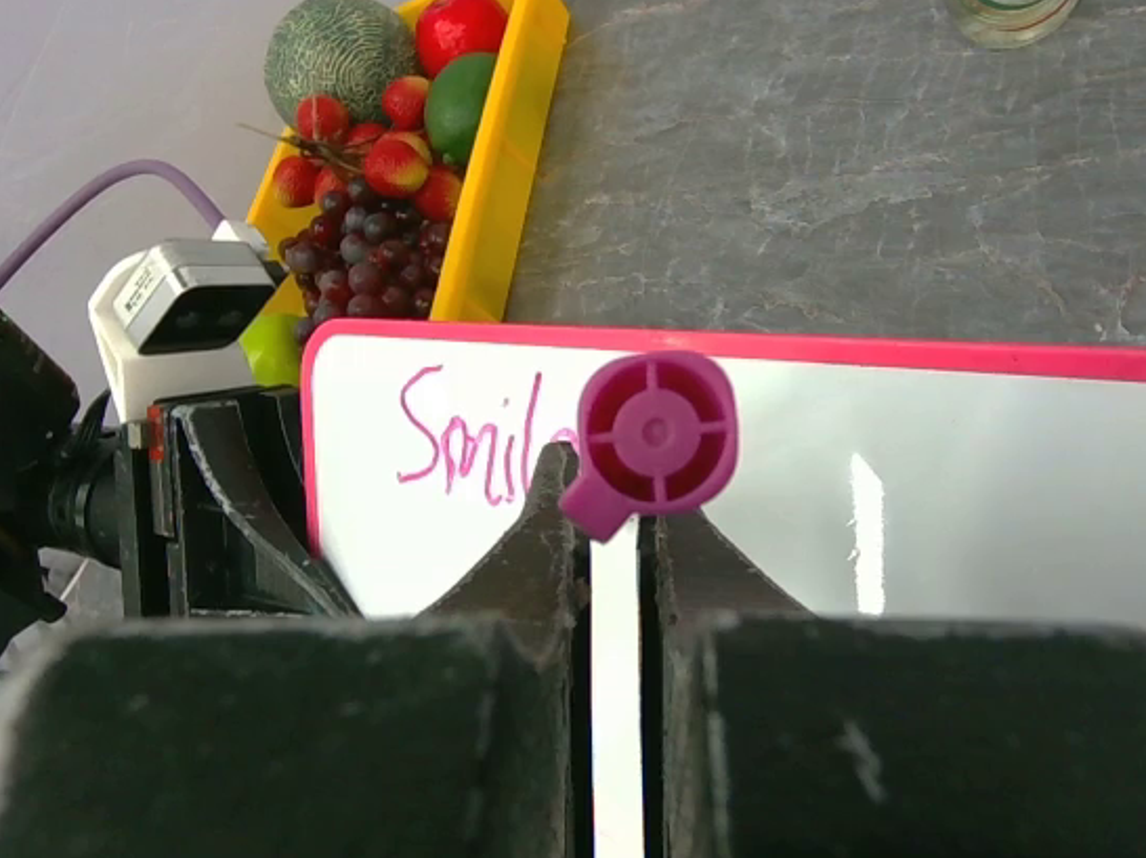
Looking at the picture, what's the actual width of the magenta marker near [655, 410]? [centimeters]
about 1.8 cm
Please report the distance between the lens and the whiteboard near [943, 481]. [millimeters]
about 162 mm
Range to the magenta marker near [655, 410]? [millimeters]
about 92 mm
